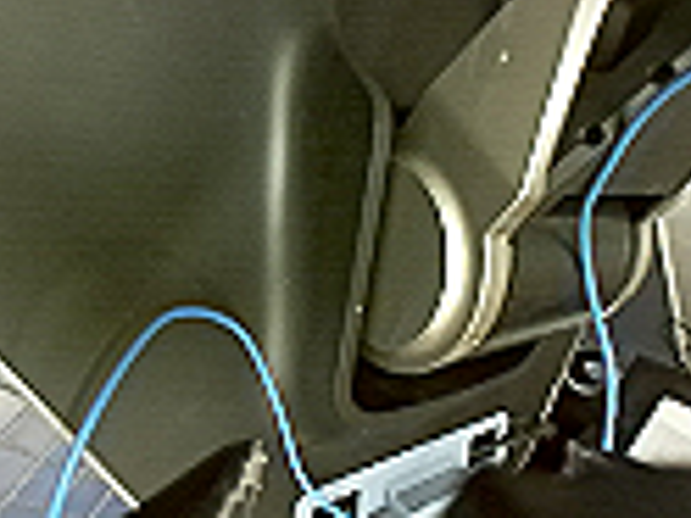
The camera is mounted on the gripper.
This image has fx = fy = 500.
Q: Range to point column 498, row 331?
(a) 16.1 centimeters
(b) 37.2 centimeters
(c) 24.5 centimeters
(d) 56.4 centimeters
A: (c)
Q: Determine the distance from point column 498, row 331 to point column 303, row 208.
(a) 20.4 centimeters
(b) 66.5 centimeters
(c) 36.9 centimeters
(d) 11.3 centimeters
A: (d)
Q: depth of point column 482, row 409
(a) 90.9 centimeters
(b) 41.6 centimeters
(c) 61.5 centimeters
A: (b)
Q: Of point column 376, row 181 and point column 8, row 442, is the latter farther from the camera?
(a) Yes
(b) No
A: (a)
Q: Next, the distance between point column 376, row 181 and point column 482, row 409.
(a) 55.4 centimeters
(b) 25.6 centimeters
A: (b)
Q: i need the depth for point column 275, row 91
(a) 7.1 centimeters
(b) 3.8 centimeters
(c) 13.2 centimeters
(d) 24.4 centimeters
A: (d)
